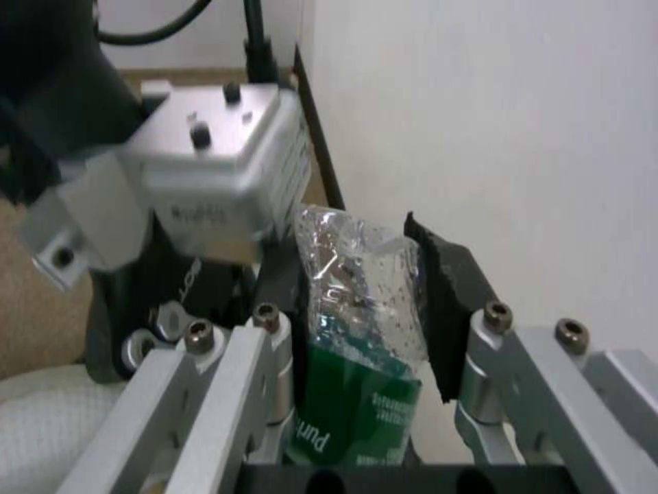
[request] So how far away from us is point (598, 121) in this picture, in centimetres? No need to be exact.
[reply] about 24 centimetres
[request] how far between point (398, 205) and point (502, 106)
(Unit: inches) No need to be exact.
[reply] about 8 inches
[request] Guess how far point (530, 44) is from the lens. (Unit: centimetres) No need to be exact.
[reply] about 28 centimetres
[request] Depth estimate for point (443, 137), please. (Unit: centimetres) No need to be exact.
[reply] about 40 centimetres
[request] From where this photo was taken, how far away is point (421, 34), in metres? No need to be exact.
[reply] about 0.42 metres
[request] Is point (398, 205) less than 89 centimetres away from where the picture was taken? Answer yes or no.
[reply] yes
